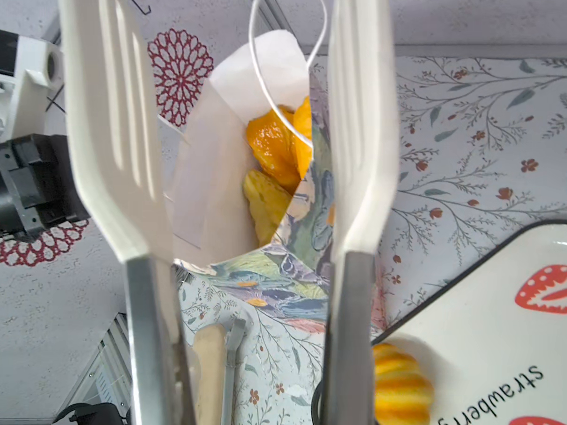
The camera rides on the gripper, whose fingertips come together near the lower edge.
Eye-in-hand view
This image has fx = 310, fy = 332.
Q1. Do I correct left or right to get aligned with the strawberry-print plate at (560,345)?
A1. right

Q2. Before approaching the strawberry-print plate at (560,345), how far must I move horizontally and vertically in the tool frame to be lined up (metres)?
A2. right by 0.287, then down by 0.134

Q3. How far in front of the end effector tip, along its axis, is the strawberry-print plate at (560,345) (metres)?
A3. 0.155

